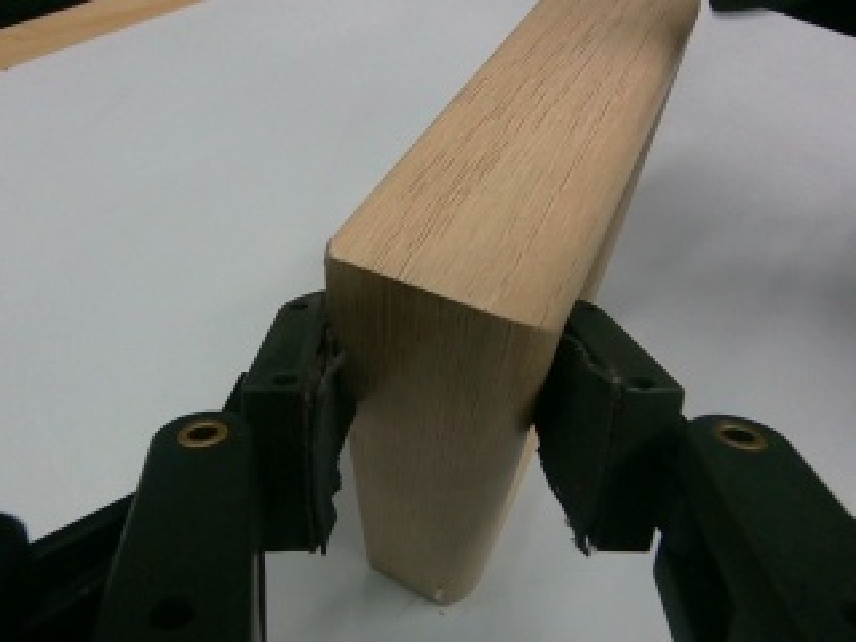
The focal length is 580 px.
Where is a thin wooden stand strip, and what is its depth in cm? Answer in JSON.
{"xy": [464, 252], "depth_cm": 7.6}
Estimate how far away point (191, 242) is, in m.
0.244
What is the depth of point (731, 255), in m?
0.247
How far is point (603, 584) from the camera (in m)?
0.163
